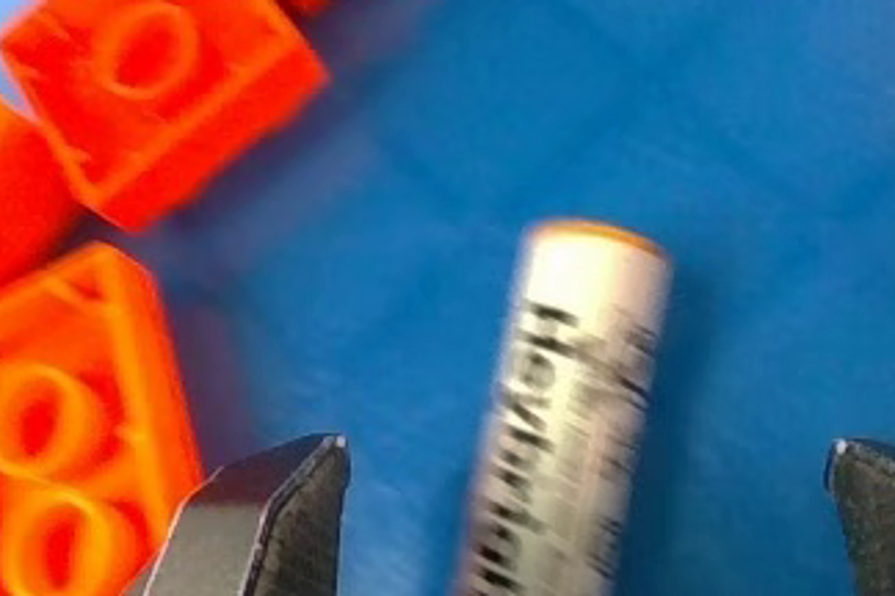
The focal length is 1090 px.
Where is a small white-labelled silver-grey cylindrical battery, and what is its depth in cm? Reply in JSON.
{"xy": [553, 470], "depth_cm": 11.0}
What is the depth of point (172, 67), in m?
0.137
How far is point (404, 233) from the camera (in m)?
0.138
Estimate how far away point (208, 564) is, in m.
0.074
